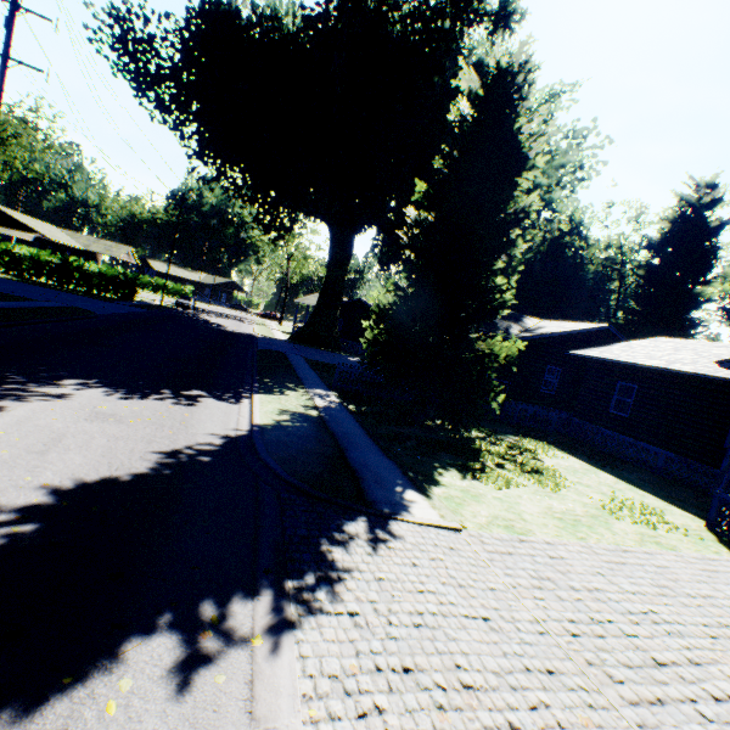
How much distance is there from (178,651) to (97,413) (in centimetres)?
633

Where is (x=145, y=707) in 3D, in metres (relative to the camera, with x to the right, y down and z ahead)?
(-1.57, 2.45, 2.79)

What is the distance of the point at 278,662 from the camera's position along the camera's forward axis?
11.2 feet

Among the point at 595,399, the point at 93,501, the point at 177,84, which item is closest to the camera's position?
the point at 93,501

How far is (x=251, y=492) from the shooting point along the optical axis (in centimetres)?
631

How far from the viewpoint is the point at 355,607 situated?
430 cm

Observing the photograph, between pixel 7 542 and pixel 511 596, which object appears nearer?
pixel 7 542

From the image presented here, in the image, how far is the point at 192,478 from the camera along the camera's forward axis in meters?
6.25

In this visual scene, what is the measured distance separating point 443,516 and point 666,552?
5.18 meters

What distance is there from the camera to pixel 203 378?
13.4m

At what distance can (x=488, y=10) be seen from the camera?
122 ft

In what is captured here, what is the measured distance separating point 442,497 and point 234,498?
435 centimetres

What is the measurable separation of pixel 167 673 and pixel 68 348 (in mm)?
13223

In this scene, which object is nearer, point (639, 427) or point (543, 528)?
point (543, 528)

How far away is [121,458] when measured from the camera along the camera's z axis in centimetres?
632

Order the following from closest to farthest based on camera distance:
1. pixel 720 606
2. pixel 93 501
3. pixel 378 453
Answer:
pixel 93 501, pixel 720 606, pixel 378 453

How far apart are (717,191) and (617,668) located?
49.5 m

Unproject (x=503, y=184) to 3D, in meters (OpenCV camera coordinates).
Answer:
(4.83, -6.33, 13.66)

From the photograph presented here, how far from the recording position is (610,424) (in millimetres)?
19683

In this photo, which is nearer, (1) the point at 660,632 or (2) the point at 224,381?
(1) the point at 660,632

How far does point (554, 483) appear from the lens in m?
11.3

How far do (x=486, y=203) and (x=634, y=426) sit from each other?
13055 mm

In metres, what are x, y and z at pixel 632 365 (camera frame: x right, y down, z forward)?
(12.98, 0.03, 19.22)
